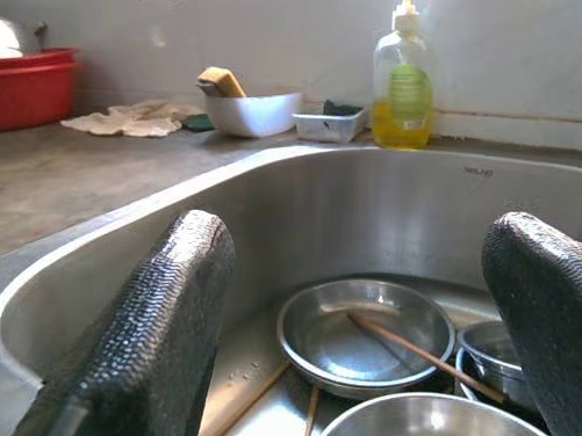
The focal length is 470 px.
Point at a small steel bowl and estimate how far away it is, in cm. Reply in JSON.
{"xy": [344, 358], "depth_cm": 48.6}
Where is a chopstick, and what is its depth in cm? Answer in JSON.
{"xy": [361, 322], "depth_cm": 53.2}
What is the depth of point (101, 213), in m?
0.378
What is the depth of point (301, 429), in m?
0.418
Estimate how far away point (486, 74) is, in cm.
54.3
